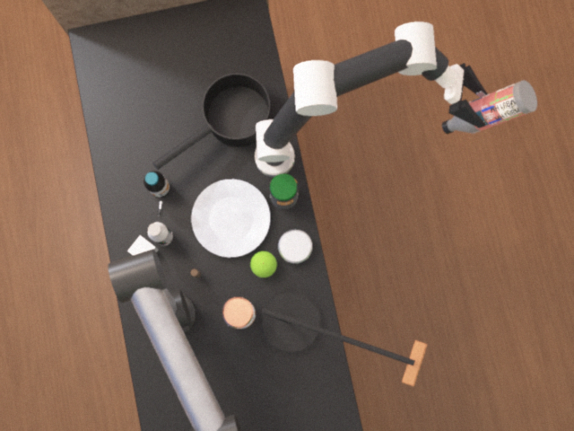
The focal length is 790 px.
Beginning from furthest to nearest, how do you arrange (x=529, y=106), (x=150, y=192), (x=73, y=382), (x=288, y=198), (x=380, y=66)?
(x=73, y=382) > (x=150, y=192) > (x=288, y=198) > (x=529, y=106) > (x=380, y=66)

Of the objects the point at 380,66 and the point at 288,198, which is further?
the point at 288,198

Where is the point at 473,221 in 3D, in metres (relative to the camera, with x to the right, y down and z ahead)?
(0.701, 0.022, 2.978)

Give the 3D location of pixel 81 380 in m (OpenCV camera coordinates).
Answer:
(-0.752, 0.601, 2.902)

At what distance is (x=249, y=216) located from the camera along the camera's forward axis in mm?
2033

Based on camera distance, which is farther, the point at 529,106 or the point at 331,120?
the point at 331,120

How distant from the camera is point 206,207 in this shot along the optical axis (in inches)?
80.01

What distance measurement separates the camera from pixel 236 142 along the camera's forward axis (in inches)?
78.96

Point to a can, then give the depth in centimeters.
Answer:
(239, 312), 189.1 centimeters

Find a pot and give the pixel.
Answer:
(228,114)

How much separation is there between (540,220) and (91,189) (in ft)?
5.553

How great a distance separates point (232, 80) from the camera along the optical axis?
2035 millimetres

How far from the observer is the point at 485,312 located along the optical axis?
115.22 inches

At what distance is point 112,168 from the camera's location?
205.9 cm

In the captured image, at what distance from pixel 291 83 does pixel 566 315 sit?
134.5 cm

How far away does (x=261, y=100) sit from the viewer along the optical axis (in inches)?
81.85

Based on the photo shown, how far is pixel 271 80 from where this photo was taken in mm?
2091

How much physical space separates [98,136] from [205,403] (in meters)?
0.811

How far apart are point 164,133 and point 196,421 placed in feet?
2.597
